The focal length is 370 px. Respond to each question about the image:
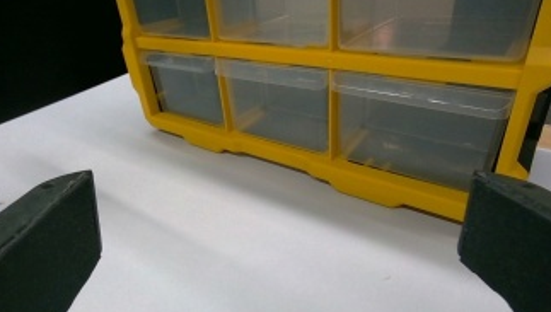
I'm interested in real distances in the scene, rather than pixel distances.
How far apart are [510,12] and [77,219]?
236 mm

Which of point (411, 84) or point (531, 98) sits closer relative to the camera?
point (531, 98)

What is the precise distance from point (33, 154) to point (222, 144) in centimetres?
25.2

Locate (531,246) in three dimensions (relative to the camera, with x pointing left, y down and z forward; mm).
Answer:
(-51, 18, 78)

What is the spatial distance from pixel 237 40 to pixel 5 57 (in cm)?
89.8

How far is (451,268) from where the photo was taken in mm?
248

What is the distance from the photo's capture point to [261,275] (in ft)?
0.830

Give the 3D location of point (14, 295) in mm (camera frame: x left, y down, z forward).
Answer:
(44, 23, 58)

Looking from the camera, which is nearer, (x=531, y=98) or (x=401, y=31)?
(x=531, y=98)

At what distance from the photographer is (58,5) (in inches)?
38.60

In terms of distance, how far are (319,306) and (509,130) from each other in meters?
0.154

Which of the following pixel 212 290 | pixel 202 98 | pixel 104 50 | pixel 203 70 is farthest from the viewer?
pixel 104 50

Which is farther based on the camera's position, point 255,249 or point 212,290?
point 255,249

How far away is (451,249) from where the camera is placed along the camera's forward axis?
10.29 inches

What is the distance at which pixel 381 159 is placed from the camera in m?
0.306

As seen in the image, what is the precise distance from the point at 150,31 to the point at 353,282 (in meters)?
0.324

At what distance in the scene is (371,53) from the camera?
265 millimetres

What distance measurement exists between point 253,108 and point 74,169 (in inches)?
8.50

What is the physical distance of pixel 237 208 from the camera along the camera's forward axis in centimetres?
31.7

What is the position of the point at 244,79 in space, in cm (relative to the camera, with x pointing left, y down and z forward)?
(2.8, -6.9, 33.1)

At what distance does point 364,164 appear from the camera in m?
0.317

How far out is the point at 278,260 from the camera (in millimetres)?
264

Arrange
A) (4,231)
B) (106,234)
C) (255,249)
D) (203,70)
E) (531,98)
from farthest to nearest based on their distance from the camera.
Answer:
(203,70) → (106,234) → (255,249) → (531,98) → (4,231)
